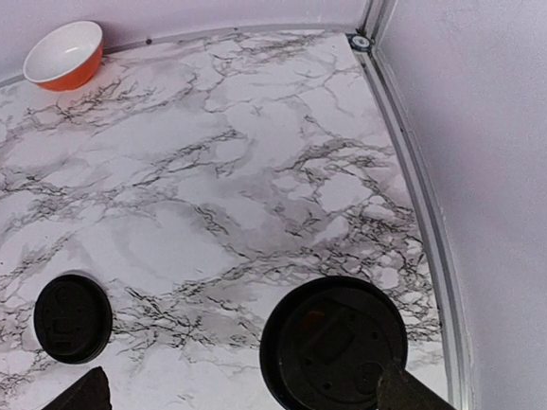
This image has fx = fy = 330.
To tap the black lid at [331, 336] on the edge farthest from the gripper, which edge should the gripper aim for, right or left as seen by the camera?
Right.

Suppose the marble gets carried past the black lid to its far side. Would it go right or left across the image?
Right.

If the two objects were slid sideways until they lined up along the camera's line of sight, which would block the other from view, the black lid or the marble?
The black lid.

